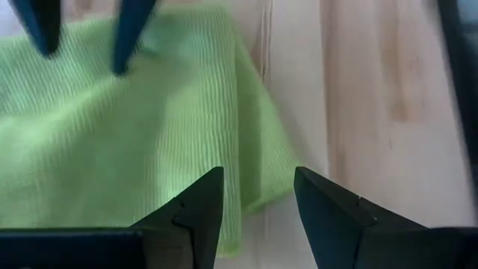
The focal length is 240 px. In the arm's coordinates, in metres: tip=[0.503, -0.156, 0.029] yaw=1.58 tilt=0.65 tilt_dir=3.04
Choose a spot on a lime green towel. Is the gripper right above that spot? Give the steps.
Lime green towel: at (112, 139)
Spot straight below the gripper: (253, 186)
Gap right in the picture ≈ -0.085 m
Gap up in the picture ≈ 0.028 m
Picture right, in the arm's axes = (cos(yaw), sin(yaw)) = (cos(1.58), sin(1.58)) = (-0.009, 1.000)
Picture up, in the arm's axes = (-sin(yaw), cos(yaw)) = (-1.000, -0.009)
Move = gap right × picture right + gap up × picture up = -0.085 × (-0.009, 1.000) + 0.028 × (-1.000, -0.009) = (-0.027, -0.085) m
Target = tip + move = (0.503, -0.156) + (-0.027, -0.085) = (0.476, -0.241) m
Distance to move = √((-0.027)² + (-0.085)²) = 0.089 m
Lined up (within 0.02 m)? 0.089 ≥ 0.02, so no
